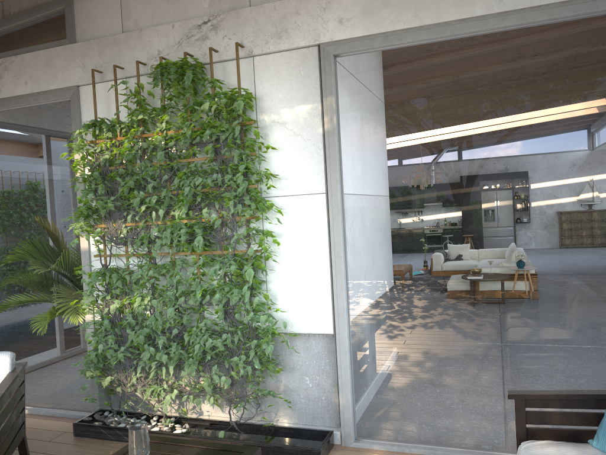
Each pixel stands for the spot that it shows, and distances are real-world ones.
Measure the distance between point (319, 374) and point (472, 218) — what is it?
1472 millimetres

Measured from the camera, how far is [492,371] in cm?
318

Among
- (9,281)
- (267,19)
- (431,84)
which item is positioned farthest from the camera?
(9,281)

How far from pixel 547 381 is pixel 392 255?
45.8 inches

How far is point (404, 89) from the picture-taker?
129 inches

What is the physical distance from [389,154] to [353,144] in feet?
0.81

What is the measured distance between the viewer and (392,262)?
3.36 metres

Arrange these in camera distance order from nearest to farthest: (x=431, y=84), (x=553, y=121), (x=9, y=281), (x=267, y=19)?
(x=553, y=121) < (x=431, y=84) < (x=267, y=19) < (x=9, y=281)

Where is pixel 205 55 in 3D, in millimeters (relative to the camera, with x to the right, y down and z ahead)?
(-689, -1209, 3690)

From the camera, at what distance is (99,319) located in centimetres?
397

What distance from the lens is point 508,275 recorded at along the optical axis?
313cm

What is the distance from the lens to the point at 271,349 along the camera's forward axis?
3477 mm

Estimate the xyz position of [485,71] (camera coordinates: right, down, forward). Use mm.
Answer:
(1084, -926, 3117)

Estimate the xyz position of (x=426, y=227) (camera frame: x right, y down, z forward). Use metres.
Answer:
(0.77, 0.00, 3.28)

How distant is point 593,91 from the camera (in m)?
2.93

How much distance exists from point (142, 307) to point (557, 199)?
2.82 metres

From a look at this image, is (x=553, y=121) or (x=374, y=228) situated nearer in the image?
(x=553, y=121)

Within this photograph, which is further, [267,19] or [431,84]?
[267,19]

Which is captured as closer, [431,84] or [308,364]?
[431,84]

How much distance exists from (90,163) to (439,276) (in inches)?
104

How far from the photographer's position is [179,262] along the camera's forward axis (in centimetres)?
368

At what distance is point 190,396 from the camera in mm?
3742

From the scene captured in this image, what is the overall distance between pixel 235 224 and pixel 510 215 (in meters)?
1.74
